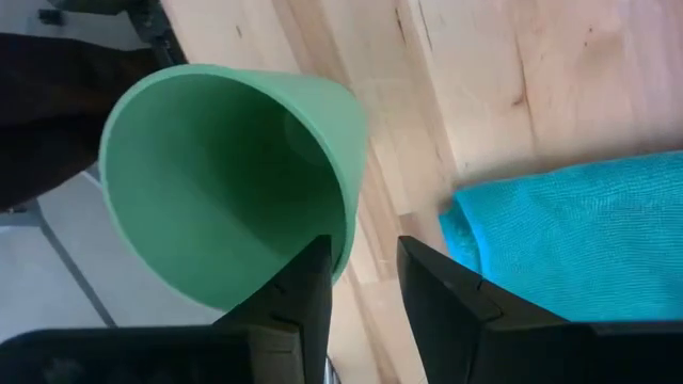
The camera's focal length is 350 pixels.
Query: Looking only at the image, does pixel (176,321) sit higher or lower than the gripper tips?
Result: Pixel (176,321) is lower in the image.
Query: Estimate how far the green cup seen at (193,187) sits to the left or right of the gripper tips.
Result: Looks like 7 cm to the left.
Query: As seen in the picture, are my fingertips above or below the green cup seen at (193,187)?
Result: In the picture, the fingertips are below the green cup seen at (193,187).
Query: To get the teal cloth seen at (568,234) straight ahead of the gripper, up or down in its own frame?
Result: The gripper should go down.
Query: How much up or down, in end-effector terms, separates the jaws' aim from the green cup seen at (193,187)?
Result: 1 cm up relative to the gripper axis.
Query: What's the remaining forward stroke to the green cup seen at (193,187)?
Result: Roughly 3 cm ahead of the tips.
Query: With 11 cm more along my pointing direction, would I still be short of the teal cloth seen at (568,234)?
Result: No
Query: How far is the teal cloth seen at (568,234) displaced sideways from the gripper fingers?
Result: Close to 11 cm to the right.
